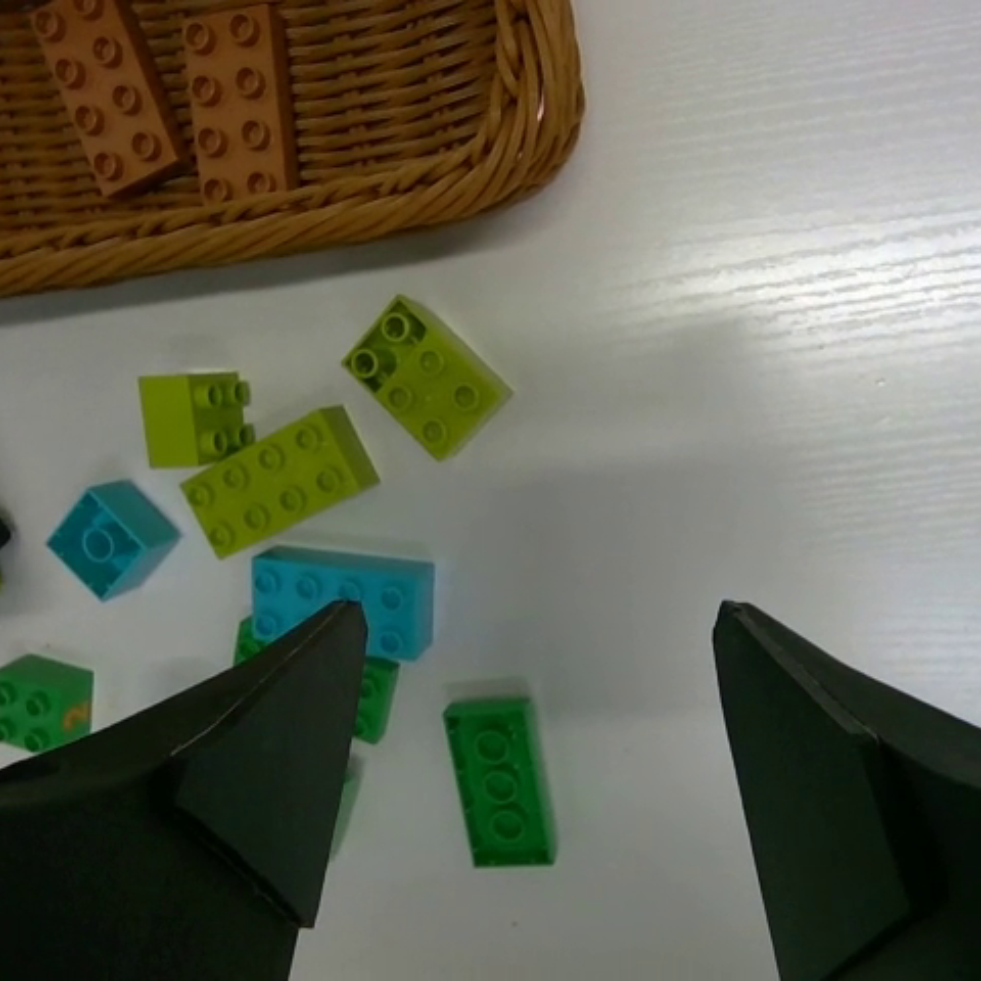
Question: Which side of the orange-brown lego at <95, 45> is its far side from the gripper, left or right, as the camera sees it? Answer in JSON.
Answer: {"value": "left"}

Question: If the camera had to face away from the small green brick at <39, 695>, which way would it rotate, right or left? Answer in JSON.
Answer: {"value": "right"}

